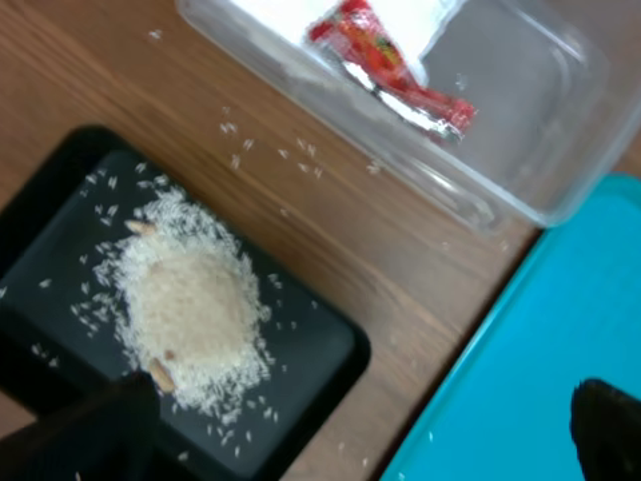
how far is the black tray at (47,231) off the gripper centerline, left or right?
A) right by 250 millimeters
B) left by 250 millimeters
=> B
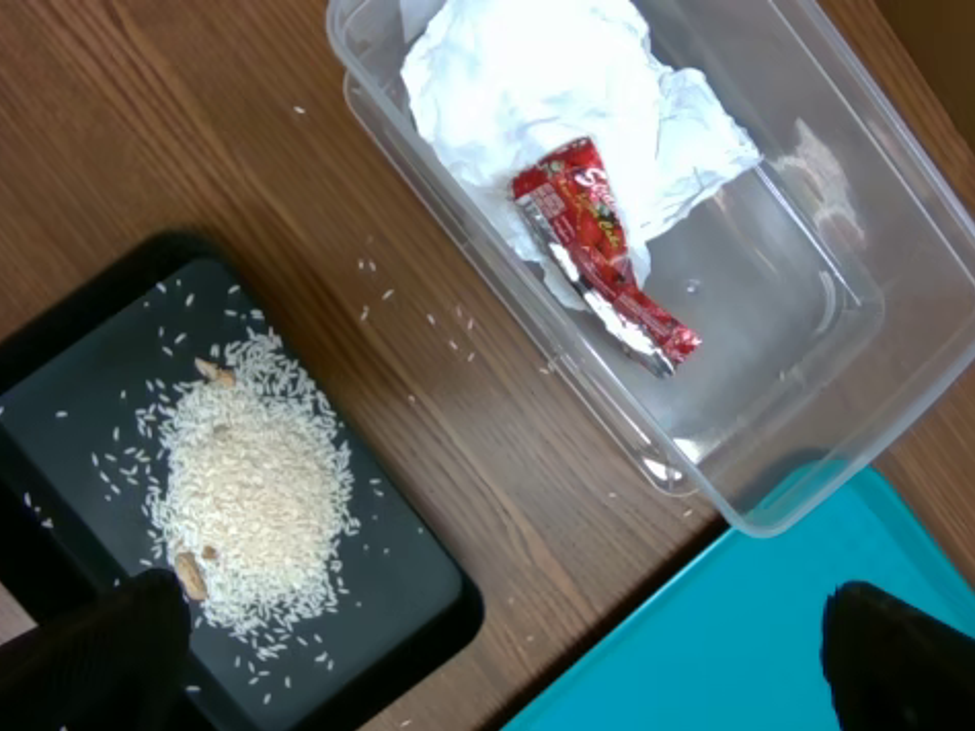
how far is the black tray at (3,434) off the gripper centerline, left or right?
A) right by 278 millimeters
B) left by 278 millimeters
=> B
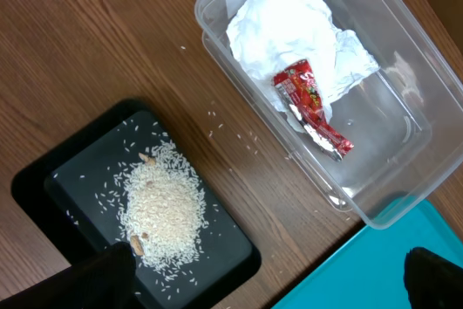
how far is the black tray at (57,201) off the gripper centerline, left or right?
A) left by 277 millimeters
B) right by 277 millimeters
=> A
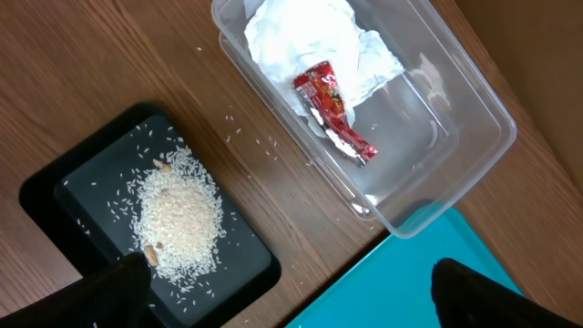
how far is the black tray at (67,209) off the gripper centerline, left or right?
A) left by 279 millimeters
B) right by 279 millimeters
=> A
